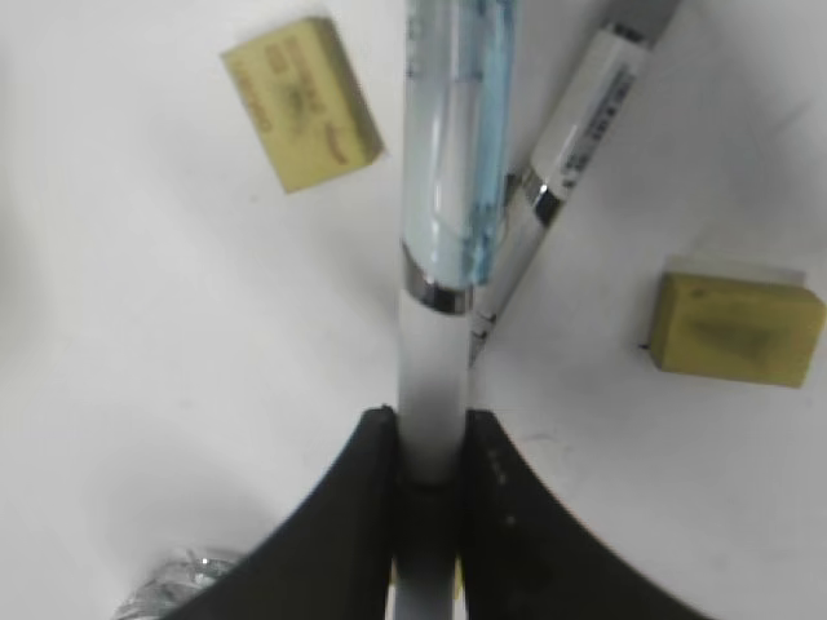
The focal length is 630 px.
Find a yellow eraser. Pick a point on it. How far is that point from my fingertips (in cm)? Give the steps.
Where the fingertips would meet: at (428, 474), depth ≈ 12.0 cm
Yellow eraser: at (291, 74), depth ≈ 13.1 cm
Ahead = object depth − fingertip depth = 13.1 − 12.0 = 1.1 cm
Right of the fingertips ≈ -2.8 cm
Down from the fingertips ≈ -7.9 cm
Straight-line distance = √(ahead² + right² + down²) = √(1.1² + (-2.8)² + (-7.9)²) = 8.5 cm
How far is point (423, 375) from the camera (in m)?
0.097
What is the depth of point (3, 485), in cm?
20.1
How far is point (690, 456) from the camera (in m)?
0.170
